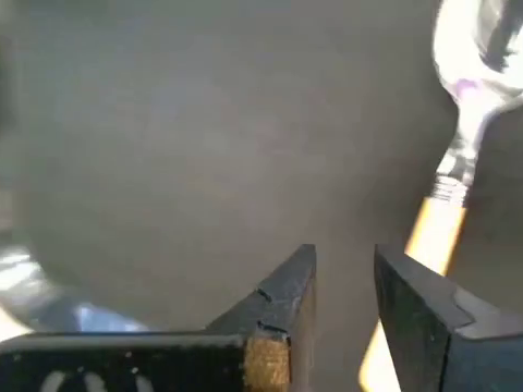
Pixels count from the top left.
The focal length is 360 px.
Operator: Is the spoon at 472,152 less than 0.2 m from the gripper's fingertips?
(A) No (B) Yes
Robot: (B) Yes
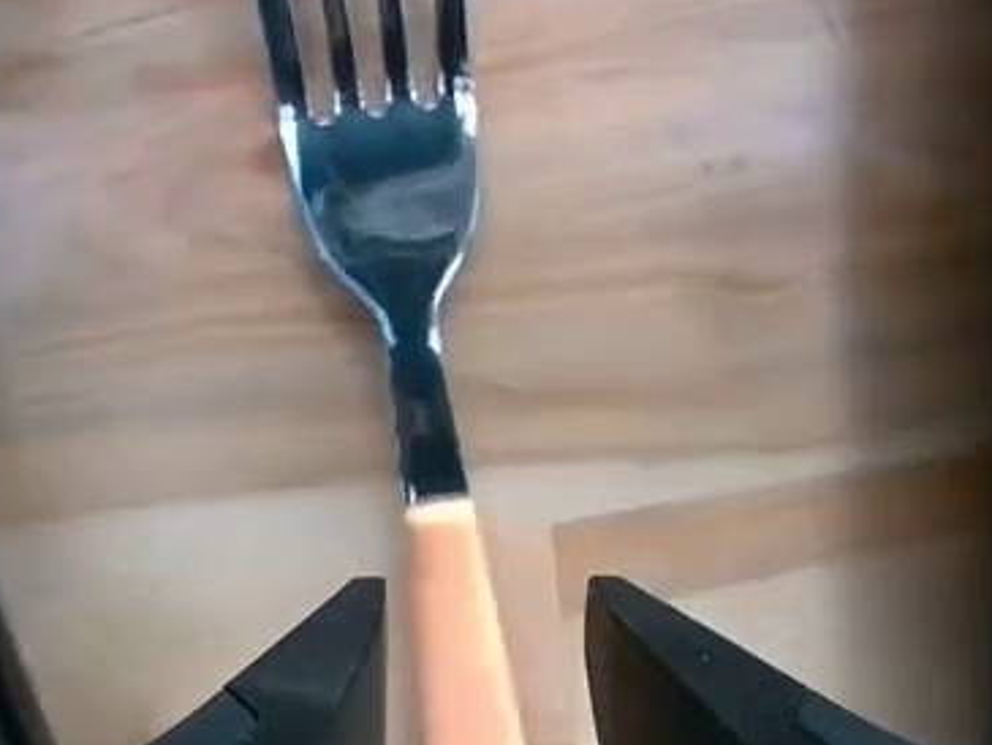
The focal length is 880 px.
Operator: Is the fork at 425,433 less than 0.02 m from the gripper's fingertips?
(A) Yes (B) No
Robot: (B) No
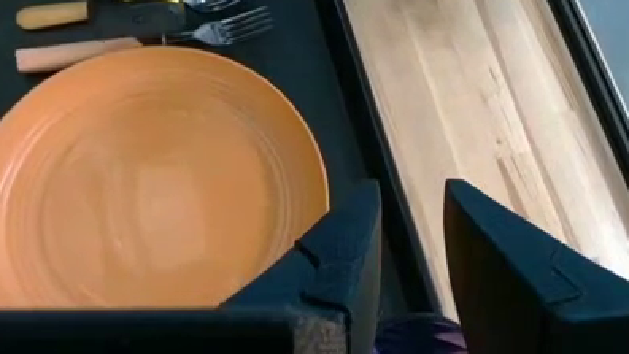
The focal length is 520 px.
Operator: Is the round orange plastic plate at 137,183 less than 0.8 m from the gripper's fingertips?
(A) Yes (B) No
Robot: (A) Yes
